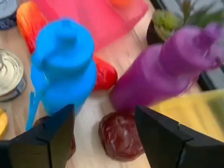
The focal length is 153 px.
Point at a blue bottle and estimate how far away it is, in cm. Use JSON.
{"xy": [65, 65], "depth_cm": 11.4}
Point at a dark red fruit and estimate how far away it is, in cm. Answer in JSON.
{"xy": [121, 133], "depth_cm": 21.8}
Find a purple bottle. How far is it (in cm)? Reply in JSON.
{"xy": [170, 70], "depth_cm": 16.5}
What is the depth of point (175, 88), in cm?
17.6
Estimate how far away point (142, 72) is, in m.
0.188
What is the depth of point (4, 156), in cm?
3.6
